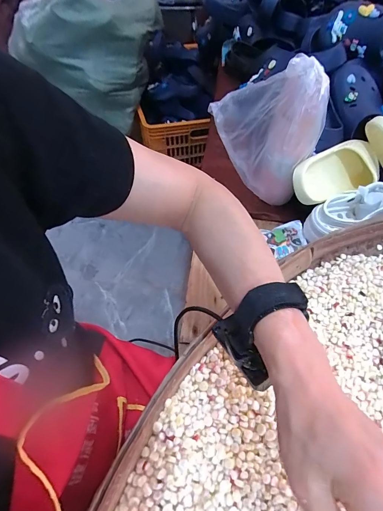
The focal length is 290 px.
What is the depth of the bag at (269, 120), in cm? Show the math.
Edge pixels: (220, 140), (329, 79)
True span ≈ 22.2 cm
Span in the image = √((329 − 220)² + (140 − 79)²) = 125 px
Depth = focal length × true span / span in the image = 290 × 22.2 / 125 = 51.5 cm
